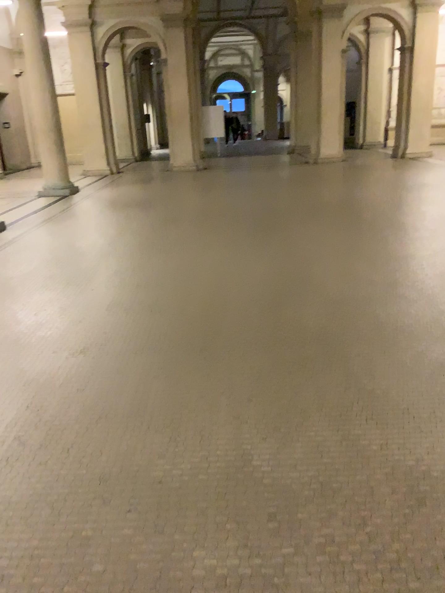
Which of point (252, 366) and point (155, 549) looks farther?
point (252, 366)

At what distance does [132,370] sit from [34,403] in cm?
60

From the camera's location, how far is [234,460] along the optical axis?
7.34 feet

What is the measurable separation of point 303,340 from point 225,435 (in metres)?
1.20

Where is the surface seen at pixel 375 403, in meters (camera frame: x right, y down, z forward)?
(0.82, 0.60, 2.62)

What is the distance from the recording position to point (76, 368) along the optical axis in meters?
3.17

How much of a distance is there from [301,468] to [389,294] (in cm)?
240

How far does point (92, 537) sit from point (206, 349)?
1620 mm

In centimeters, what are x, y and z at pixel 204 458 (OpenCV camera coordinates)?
(-8, 77, 226)

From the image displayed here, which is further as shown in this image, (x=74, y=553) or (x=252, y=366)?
(x=252, y=366)

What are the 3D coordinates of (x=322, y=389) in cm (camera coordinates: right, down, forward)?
(57, 56, 278)

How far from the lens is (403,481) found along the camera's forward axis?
2.06 metres

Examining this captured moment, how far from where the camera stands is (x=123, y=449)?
7.70ft

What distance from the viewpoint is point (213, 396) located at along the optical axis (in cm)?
277

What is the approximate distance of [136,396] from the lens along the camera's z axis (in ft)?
9.21

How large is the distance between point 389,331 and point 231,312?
1.20 m

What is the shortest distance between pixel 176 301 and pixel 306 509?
252 cm

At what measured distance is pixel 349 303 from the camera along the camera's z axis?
13.2 ft

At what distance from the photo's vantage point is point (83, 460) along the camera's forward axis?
228 cm

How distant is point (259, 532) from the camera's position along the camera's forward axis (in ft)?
6.04
